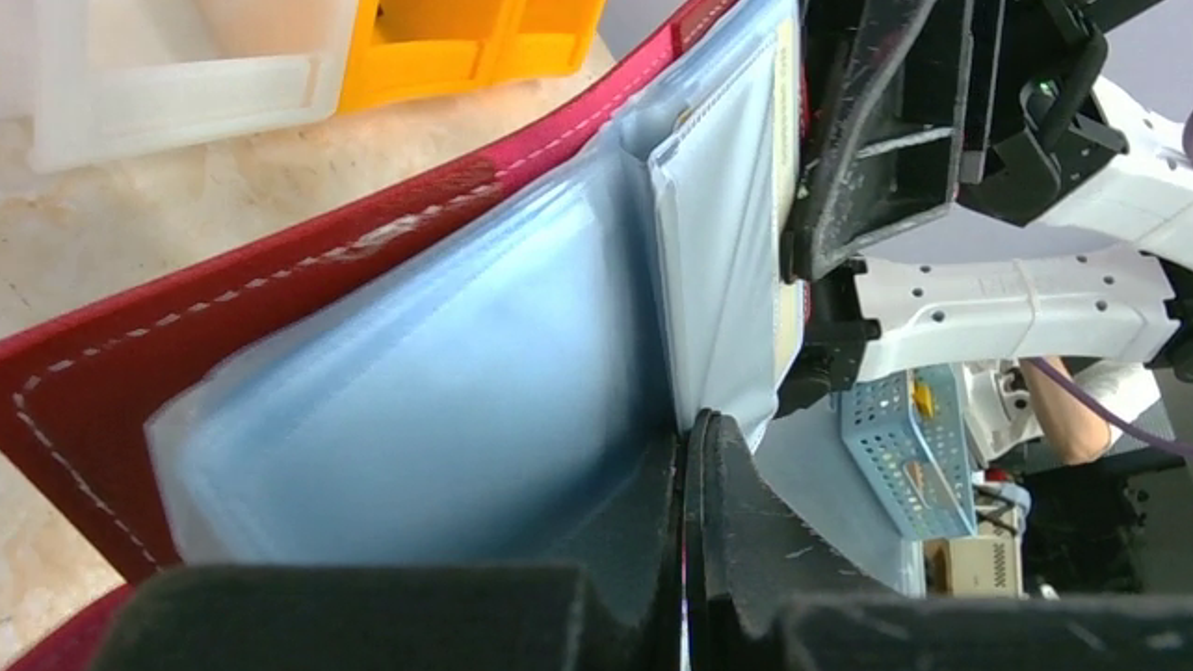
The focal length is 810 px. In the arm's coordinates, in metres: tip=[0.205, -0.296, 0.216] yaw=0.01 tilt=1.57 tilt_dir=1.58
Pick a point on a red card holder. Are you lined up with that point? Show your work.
Red card holder: pixel (64, 387)
Going straight down, the gripper lands at: (121, 641)
Error right in the picture ≈ -0.087 m
Error up in the picture ≈ -0.036 m (measured parallel to the ground, though from here the point appears above the landing spot)
Picture right, in the arm's axes = (cos(yaw), sin(yaw)) = (cos(0.01), sin(0.01)) = (1.000, 0.010)
Picture up, in the arm's axes = (-sin(yaw), cos(yaw)) = (-0.010, 1.000)
Move = error right × picture right + error up × picture up = -0.087 × (1.000, 0.010) + (-0.036) × (-0.010, 1.000) = (-0.087, -0.037) m
New position = tip + move = (0.205, -0.296) + (-0.087, -0.037) = (0.118, -0.333) m
Distance to move = √((-0.087)² + (-0.037)²) = 0.095 m
Lined up (within 0.02 m)? 0.095 ≥ 0.02, so no
